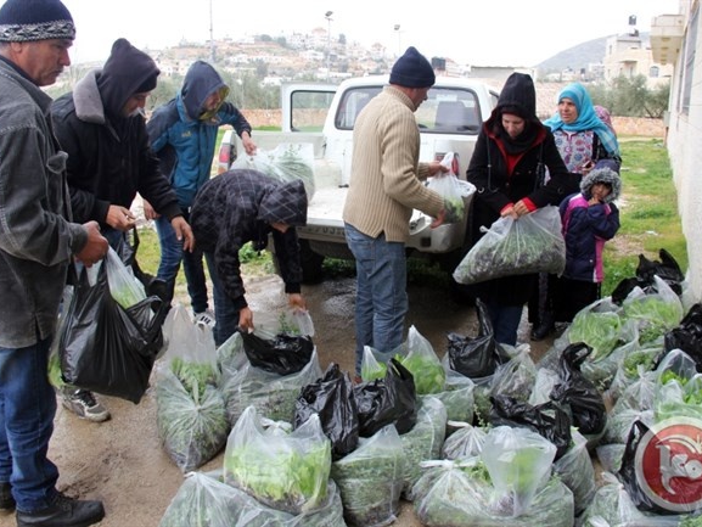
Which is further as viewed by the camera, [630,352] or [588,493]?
[630,352]

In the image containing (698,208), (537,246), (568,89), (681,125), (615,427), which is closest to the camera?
(615,427)

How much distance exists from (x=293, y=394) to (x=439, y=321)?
2.28 metres

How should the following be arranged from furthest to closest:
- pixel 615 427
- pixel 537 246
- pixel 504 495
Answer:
pixel 537 246 > pixel 615 427 > pixel 504 495

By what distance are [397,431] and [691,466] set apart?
1.17 meters

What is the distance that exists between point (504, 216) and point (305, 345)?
1.35 m

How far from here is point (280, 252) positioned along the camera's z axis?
3377 millimetres

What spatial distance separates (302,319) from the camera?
360 centimetres

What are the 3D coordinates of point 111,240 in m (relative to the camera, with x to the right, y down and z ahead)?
(-1.30, -0.13, 3.53)

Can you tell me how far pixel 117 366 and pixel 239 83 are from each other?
1264 inches

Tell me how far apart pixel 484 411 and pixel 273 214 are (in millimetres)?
1496

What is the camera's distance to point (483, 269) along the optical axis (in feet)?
12.2

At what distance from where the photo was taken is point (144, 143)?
3441mm

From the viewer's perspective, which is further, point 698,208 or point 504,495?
point 698,208

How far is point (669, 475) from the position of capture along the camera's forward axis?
2419 millimetres

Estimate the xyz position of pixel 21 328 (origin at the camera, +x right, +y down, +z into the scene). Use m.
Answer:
(-1.24, 0.24, 2.43)

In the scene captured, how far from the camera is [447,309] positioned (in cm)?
554

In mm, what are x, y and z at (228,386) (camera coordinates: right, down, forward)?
(-622, 622, 3280)

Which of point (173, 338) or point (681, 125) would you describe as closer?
point (173, 338)

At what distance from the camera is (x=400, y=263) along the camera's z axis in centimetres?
348

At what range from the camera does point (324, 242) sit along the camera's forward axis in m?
4.83

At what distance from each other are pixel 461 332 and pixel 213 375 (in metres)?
2.26

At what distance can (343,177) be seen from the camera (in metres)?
5.54
